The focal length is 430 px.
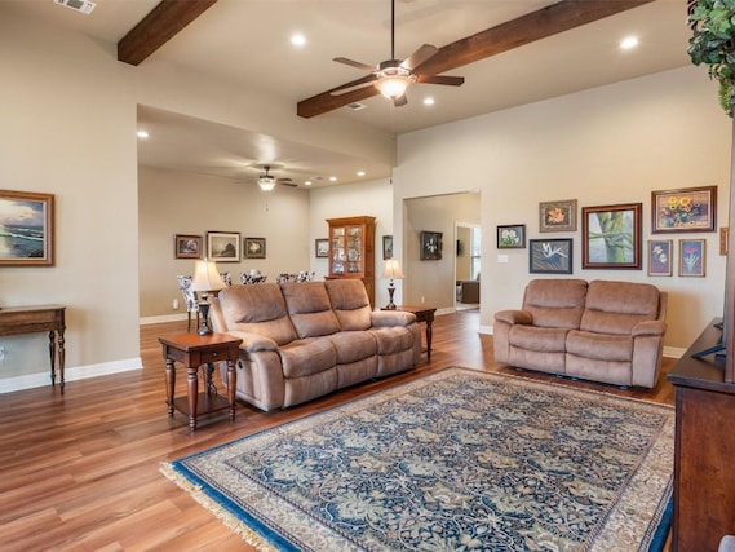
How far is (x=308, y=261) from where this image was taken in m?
11.0

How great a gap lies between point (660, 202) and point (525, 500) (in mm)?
4707

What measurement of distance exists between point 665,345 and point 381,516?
5007 millimetres

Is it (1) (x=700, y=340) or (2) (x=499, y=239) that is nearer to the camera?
(1) (x=700, y=340)

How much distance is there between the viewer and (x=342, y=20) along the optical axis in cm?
398

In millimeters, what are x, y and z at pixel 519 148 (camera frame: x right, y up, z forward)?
(2250, 1895, 6516)

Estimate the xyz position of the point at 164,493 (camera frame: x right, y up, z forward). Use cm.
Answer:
(-106, -113, 222)

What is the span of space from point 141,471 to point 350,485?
1.22 metres

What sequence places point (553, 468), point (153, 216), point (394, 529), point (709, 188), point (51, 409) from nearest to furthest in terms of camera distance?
1. point (394, 529)
2. point (553, 468)
3. point (51, 409)
4. point (709, 188)
5. point (153, 216)

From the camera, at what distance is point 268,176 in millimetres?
8607

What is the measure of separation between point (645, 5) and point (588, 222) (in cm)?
271

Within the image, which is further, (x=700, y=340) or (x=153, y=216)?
(x=153, y=216)

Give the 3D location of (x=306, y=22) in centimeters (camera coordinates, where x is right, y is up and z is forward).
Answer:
(-57, 235, 402)

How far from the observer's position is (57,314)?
3818mm

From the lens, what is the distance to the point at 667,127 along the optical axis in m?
5.36

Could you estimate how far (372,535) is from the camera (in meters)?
1.90

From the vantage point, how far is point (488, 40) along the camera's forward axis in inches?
166

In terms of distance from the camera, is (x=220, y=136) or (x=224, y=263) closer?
(x=220, y=136)

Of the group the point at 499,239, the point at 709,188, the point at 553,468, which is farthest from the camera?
the point at 499,239

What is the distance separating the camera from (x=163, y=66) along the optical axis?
475cm

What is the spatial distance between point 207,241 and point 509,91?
630 centimetres

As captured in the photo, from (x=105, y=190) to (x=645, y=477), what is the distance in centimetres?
510

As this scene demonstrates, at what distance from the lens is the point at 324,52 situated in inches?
182
